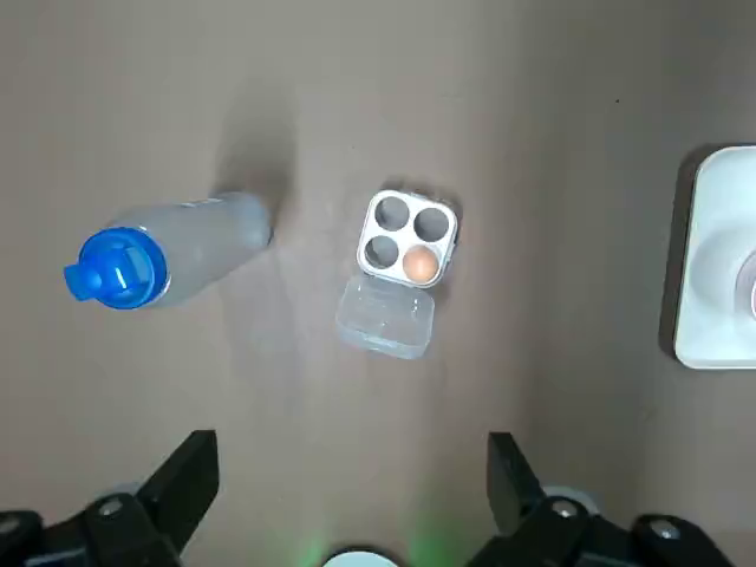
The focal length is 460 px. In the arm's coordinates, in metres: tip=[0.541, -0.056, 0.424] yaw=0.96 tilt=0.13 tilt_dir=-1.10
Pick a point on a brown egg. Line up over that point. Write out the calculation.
Brown egg: pixel (421, 262)
Where the gripper would land: (398, 253)
Offset right in the image ≈ 0.026 m
Offset up in the image ≈ -0.006 m
Image right, in the arm's axes = (cos(yaw), sin(yaw)) = (cos(0.96), sin(0.96)) = (0.574, 0.819)
Image up, in the arm's axes = (-sin(yaw), cos(yaw)) = (-0.819, 0.574)
Move = offset right × image right + offset up × image up = 0.026 × (0.574, 0.819) + (-0.006) × (-0.819, 0.574) = (0.020, 0.018) m
Goal = tip + move = (0.541, -0.056) + (0.020, 0.018) = (0.561, -0.038) m
Distance to move = √(0.020² + 0.018²) = 0.027 m
Lined up already (within 0.02 m)? 0.027 ≥ 0.02, so no
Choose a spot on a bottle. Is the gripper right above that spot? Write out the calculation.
Bottle: pixel (156, 254)
Where the gripper would land: (398, 253)
Offset right in the image ≈ -0.177 m
Offset up in the image ≈ 0.031 m
Image right, in the arm's axes = (cos(yaw), sin(yaw)) = (cos(0.96), sin(0.96)) = (0.574, 0.819)
Image up, in the arm's axes = (-sin(yaw), cos(yaw)) = (-0.819, 0.574)
Move = offset right × image right + offset up × image up = -0.177 × (0.574, 0.819) + 0.031 × (-0.819, 0.574) = (-0.127, -0.127) m
Goal = tip + move = (0.541, -0.056) + (-0.127, -0.127) = (0.414, -0.183) m
Distance to move = √((-0.127)² + (-0.127)²) = 0.180 m
Lined up (within 0.02 m)? 0.180 ≥ 0.02, so no
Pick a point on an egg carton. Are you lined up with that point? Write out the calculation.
Egg carton: pixel (403, 221)
Where the gripper would land: (398, 253)
Offset right in the image ≈ 0.006 m
Offset up in the image ≈ 0.037 m
Image right, in the arm's axes = (cos(yaw), sin(yaw)) = (cos(0.96), sin(0.96)) = (0.574, 0.819)
Image up, in the arm's axes = (-sin(yaw), cos(yaw)) = (-0.819, 0.574)
Move = offset right × image right + offset up × image up = 0.006 × (0.574, 0.819) + 0.037 × (-0.819, 0.574) = (-0.027, 0.026) m
Goal = tip + move = (0.541, -0.056) + (-0.027, 0.026) = (0.514, -0.030) m
Distance to move = √((-0.027)² + 0.026²) = 0.037 m
Lined up (within 0.02 m)? 0.037 ≥ 0.02, so no
